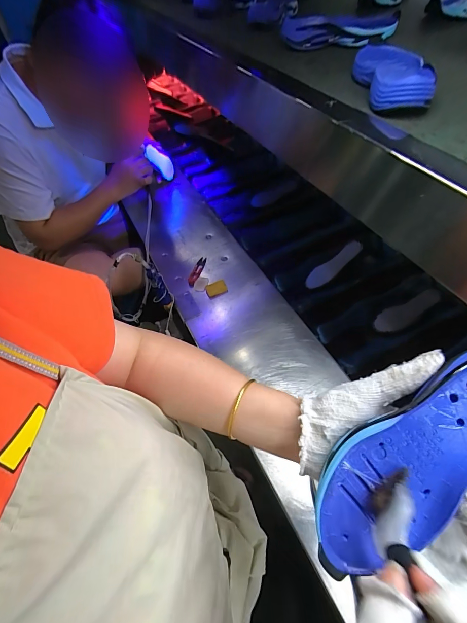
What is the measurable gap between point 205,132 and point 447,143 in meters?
1.157

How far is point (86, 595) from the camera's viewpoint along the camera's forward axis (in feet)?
0.471

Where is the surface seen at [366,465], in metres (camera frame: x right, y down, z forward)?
(0.103, 0.120, 0.236)

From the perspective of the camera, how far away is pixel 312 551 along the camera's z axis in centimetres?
45.8

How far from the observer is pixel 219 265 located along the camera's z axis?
85.9 centimetres

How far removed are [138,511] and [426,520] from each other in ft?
0.664

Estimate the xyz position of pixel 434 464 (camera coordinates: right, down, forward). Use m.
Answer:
(0.149, 0.114, 0.225)

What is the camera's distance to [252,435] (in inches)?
11.22

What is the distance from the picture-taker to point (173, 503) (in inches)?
8.33

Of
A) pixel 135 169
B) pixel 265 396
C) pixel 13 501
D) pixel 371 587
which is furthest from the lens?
pixel 135 169

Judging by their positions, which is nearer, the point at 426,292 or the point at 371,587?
the point at 371,587

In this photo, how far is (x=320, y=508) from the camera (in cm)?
23.4

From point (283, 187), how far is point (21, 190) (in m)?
0.773

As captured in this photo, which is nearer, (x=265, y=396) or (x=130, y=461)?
(x=130, y=461)

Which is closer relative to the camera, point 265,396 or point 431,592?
point 431,592

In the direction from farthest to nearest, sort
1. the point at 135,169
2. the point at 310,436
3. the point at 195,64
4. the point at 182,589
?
the point at 135,169, the point at 195,64, the point at 310,436, the point at 182,589

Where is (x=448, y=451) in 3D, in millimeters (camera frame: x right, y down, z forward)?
(158, 103, 223)

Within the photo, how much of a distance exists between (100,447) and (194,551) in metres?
0.114

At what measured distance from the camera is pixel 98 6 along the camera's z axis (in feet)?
2.111

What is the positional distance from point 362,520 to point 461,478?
3.02 inches

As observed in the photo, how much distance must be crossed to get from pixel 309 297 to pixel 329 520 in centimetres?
62.5

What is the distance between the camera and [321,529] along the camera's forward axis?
231 millimetres

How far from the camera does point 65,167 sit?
870mm
